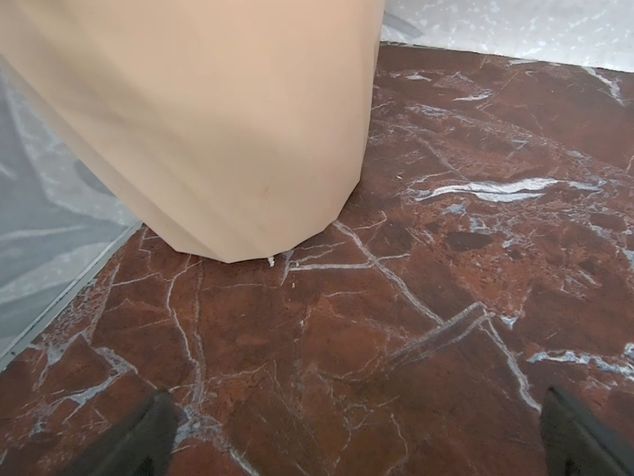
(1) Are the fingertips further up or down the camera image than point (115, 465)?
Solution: Up.
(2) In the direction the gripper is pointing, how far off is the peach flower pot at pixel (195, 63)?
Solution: 6.8cm.
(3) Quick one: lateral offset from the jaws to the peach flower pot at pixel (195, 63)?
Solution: Left: 5.4cm.
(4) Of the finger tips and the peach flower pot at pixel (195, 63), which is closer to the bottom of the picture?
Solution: The finger tips.
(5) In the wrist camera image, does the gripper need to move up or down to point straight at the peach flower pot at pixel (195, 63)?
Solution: Up.
